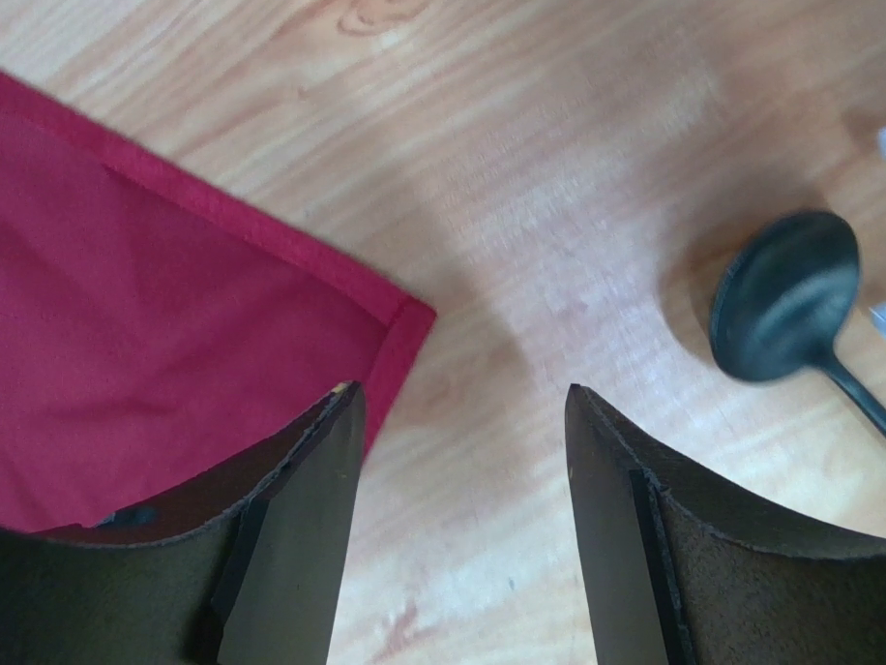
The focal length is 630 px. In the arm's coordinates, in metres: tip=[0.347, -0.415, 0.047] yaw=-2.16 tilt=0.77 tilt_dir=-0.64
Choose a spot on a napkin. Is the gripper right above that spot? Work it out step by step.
Napkin: pixel (57, 330)
Going straight down, the gripper lands at: (460, 379)
Offset right in the image ~ -0.110 m
Offset up in the image ~ 0.014 m
Image right, in the arm's axes = (cos(yaw), sin(yaw)) = (cos(-2.16), sin(-2.16)) = (-0.556, -0.831)
Image up, in the arm's axes = (-sin(yaw), cos(yaw)) = (0.831, -0.556)
Move = offset right * image right + offset up * image up = -0.110 * (-0.556, -0.831) + 0.014 * (0.831, -0.556) = (0.073, 0.084) m
Goal = tip + move = (0.347, -0.415) + (0.073, 0.084) = (0.420, -0.331) m
Length of the move = sqrt(0.073**2 + 0.084**2) = 0.111 m
Lined up (within 0.02 m)? 0.111 >= 0.02, so no
